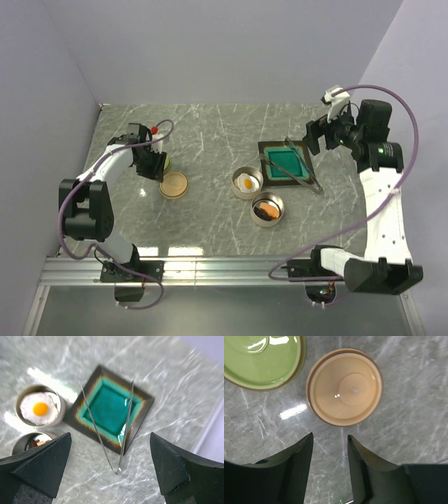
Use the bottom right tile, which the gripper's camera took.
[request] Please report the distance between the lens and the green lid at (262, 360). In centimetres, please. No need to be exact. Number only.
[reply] 16
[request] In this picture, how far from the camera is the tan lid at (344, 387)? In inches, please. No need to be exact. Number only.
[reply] 8
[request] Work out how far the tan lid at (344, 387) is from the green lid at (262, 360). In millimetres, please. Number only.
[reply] 109
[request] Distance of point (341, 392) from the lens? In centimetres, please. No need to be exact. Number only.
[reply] 20
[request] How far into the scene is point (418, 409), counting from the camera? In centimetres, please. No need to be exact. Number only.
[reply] 25
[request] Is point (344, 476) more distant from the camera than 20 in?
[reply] No.
